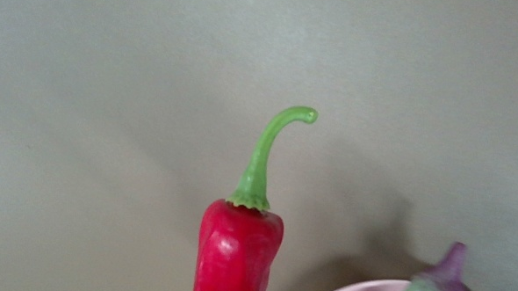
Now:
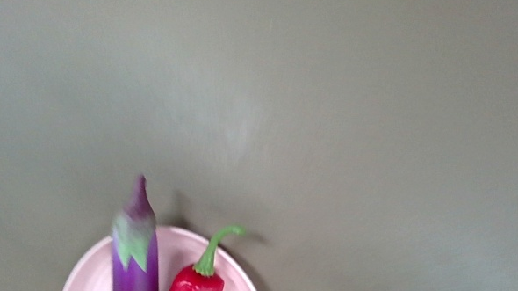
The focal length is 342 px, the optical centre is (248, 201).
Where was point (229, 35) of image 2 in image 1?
out of view
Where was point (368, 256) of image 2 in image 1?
out of view
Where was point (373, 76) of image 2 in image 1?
out of view
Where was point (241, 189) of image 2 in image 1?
[512, 238]
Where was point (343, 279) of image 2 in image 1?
out of view
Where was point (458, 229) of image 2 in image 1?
out of view
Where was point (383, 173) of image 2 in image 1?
out of view
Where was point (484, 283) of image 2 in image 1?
out of view
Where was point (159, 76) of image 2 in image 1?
[420, 79]
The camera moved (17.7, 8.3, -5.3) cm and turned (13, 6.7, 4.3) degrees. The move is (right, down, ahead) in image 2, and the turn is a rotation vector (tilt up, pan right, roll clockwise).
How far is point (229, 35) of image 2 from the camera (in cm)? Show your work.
Match in image 1: out of view, so can't triangulate
Estimated depth ≈ 31.4 cm
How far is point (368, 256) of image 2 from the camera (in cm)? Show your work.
Match in image 1: out of view, so can't triangulate
Estimated depth ≈ 29.3 cm
